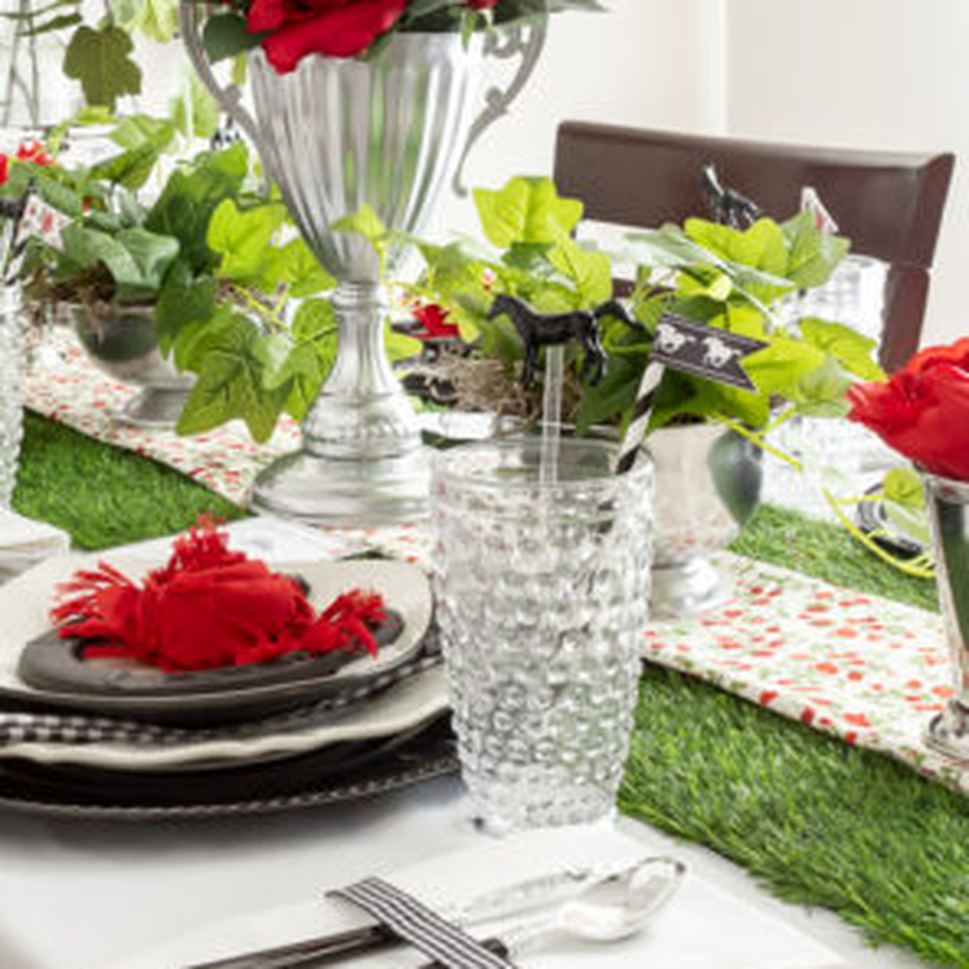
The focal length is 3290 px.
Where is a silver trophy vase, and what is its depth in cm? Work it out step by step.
Pixel: (329, 181)
Edges: (342, 522), (394, 37)
Size in the image = sqrt((394 - 342)**2 + (522 - 37)**2) = 488 px
Actual size ~ 30.9 cm
Depth = focal length * actual size / size in the image = 3290 * 30.9 / 488 = 208.3 cm
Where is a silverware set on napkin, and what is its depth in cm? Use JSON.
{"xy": [492, 908], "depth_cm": 138.5}
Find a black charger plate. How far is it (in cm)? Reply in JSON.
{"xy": [188, 787], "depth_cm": 155.2}
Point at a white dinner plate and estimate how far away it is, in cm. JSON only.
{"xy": [214, 748], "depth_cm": 154.0}
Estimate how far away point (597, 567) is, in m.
1.499
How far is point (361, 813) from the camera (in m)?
1.549
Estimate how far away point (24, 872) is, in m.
1.506
